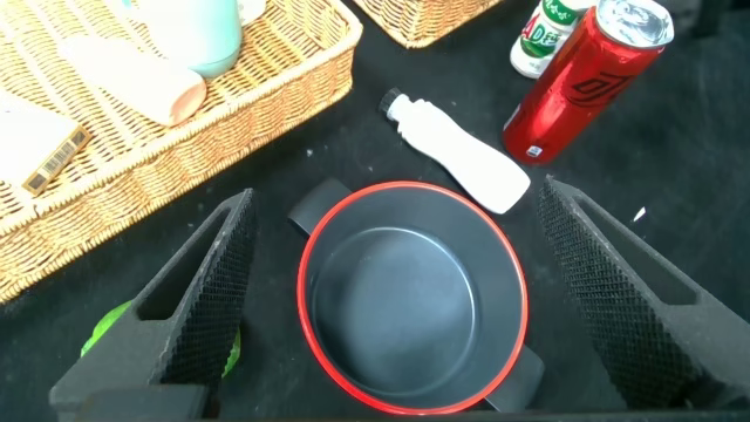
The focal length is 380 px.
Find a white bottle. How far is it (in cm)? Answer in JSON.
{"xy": [490, 176], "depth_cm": 32.0}
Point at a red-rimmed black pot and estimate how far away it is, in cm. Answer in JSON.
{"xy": [413, 305], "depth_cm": 29.8}
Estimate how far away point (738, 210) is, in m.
0.382
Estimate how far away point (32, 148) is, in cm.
27.6
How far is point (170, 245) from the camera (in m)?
0.291
